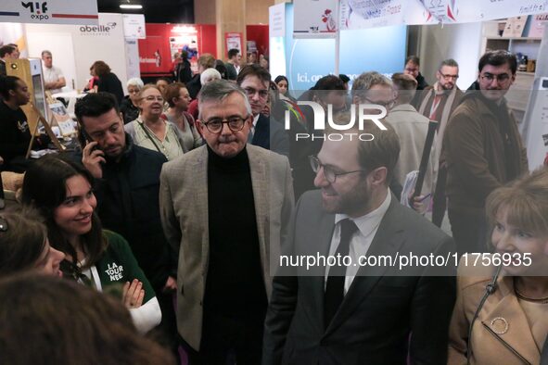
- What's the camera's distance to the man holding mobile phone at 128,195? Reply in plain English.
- The depth at the man holding mobile phone at 128,195 is 3.06 m.
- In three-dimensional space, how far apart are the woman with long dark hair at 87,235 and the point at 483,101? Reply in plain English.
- The straight-line distance between the woman with long dark hair at 87,235 and the point at 483,101 is 1.42 m.
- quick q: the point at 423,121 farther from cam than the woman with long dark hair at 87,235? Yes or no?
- No.
